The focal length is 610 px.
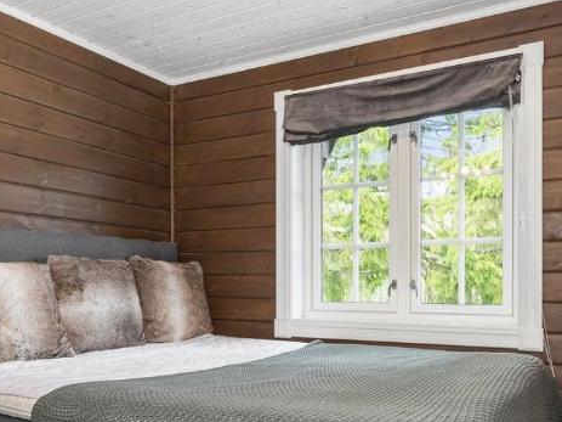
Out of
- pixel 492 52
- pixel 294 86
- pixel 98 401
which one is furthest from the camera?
pixel 294 86

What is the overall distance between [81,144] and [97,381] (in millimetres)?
1784

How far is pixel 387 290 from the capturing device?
3296 mm

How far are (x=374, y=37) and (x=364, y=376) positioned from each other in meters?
2.05

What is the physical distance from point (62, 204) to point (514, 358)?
7.65 feet

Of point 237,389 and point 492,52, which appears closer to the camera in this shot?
point 237,389

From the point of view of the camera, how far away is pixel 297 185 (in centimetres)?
362

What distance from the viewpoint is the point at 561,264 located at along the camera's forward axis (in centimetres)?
276

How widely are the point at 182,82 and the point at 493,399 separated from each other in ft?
9.93

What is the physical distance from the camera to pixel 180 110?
4.03 metres

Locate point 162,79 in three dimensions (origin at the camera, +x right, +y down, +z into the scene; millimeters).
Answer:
(-756, -816, 3997)

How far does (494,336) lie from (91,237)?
2.11 meters

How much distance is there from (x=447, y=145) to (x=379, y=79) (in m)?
0.50

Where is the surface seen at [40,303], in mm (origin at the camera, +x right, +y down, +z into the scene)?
(-1026, 398, 2565)

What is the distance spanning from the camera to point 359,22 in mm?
3281

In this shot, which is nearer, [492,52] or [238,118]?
[492,52]

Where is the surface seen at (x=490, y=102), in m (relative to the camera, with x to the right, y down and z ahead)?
(1.00, -0.50, 2.97)

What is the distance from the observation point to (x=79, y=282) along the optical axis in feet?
9.32

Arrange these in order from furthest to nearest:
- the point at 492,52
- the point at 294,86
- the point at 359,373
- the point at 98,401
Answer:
1. the point at 294,86
2. the point at 492,52
3. the point at 359,373
4. the point at 98,401

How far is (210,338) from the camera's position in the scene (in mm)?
3337

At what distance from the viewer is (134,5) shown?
3069 mm

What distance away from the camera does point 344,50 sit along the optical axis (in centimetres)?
350
